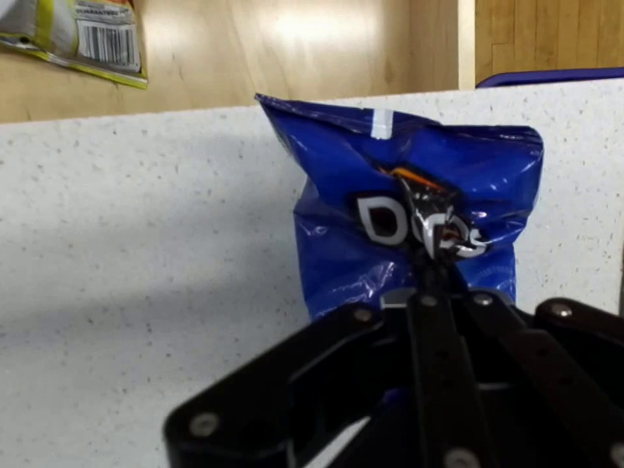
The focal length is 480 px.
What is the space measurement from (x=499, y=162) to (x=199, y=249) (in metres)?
0.166

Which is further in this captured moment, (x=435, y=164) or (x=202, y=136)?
(x=202, y=136)

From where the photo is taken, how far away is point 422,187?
151 millimetres

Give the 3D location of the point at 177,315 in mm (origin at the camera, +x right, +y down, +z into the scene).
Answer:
(-74, 45, 268)

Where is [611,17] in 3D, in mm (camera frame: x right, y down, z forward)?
(750, -542, 1151)

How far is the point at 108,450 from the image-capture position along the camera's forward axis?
27.9 cm

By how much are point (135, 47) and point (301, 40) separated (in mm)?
123

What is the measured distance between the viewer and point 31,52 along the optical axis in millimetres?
350

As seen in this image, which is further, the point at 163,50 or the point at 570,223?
the point at 163,50

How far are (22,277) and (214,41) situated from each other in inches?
8.57

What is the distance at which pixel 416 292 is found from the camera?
0.134 m

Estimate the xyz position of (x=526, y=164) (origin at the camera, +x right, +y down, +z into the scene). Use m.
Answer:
(0.071, -0.023, 0.153)

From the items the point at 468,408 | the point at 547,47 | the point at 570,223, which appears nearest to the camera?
the point at 468,408

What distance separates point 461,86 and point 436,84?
1.30 inches

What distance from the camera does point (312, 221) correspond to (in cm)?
16.9

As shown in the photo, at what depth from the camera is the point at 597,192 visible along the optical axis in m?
0.293

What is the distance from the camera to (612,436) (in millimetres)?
71

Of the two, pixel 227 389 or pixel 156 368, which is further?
pixel 156 368

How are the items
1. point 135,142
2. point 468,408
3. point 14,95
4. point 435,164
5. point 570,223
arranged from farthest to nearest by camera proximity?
point 14,95 > point 570,223 > point 135,142 > point 435,164 > point 468,408

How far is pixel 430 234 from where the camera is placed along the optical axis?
14.8cm

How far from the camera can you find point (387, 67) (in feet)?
1.276

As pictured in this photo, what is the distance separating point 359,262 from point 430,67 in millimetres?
250

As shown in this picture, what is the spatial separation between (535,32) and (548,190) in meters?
1.043
